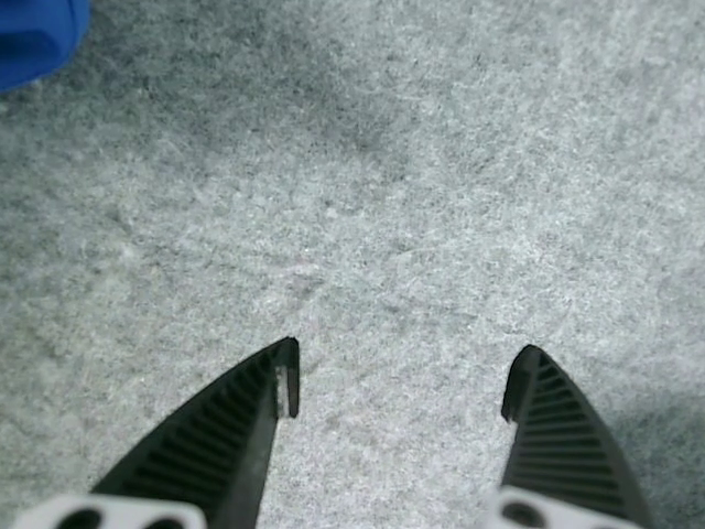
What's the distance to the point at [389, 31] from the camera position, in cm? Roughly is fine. Estimated at 16cm.
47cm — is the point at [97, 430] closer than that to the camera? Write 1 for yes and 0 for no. 1
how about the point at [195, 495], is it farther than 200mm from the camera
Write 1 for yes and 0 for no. 0
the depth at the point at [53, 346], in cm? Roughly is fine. It's 19cm away.
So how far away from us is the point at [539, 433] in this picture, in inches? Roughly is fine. The camera is 4in from the point at [539, 433].
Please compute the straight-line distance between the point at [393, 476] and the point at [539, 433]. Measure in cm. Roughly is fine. It comes to 13cm.
